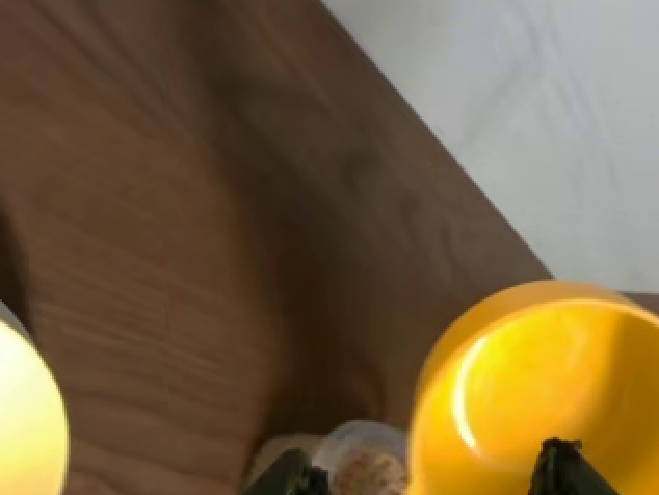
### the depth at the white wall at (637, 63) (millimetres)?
Close to 467 millimetres.

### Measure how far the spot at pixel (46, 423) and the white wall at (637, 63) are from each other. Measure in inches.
About 17.1 inches apart.

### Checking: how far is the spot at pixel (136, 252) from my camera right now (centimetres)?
That's 38.2 centimetres.

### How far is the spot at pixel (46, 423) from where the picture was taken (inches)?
Roughly 10.2 inches from the viewpoint.

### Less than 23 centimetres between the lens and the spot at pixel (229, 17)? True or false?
false

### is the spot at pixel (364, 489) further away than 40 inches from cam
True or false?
false

